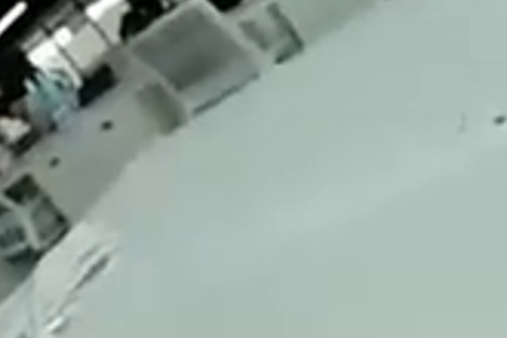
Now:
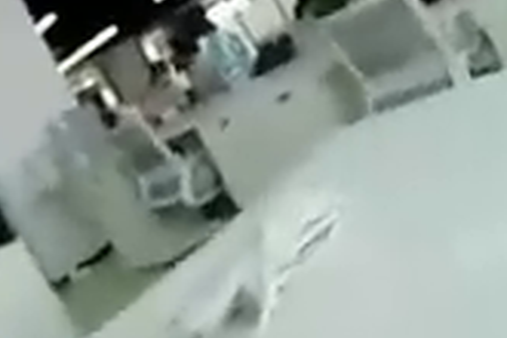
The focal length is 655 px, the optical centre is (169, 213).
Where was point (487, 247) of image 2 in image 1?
[261, 229]
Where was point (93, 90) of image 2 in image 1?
out of view
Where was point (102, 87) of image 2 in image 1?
out of view
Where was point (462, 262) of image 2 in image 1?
[239, 249]
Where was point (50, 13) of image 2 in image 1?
out of view
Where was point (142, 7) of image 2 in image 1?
out of view
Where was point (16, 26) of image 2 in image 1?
out of view
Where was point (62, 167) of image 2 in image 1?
out of view
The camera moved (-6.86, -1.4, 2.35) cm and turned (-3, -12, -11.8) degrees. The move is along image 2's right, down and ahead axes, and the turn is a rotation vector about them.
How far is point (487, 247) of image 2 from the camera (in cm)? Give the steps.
Match in image 1: (261, 229)
Lens distortion: too large to triangulate
Depth by eye ≈ 45.6 cm
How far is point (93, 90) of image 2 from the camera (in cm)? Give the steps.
Match in image 1: out of view, so can't triangulate
Depth by eye ≈ 545.0 cm
